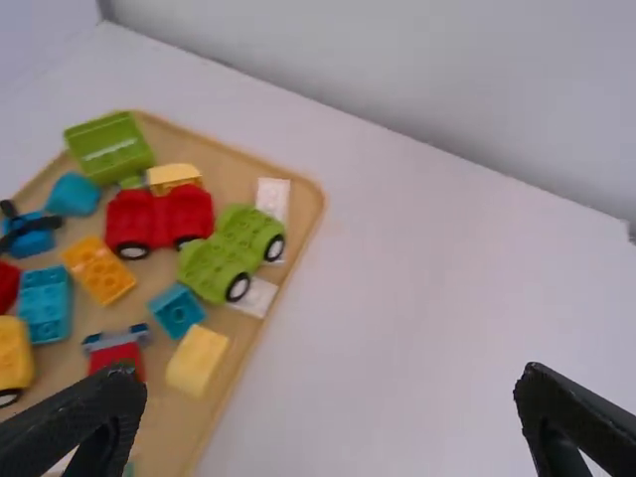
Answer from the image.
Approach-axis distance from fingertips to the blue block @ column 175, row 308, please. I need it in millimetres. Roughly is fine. To be level with the blue block @ column 175, row 308, the gripper must still advance 185mm.
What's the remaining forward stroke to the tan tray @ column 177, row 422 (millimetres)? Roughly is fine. The gripper's remaining advance to be level with the tan tray is 130mm.
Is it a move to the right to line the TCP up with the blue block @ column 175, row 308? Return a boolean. false
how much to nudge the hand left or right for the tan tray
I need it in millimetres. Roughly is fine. In the left-right direction, the tan tray is displaced from the claw by 112mm left.
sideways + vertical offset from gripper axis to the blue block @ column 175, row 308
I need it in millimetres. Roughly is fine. Aligning the claw with the blue block @ column 175, row 308 in the gripper's frame takes 122mm left and 112mm down.
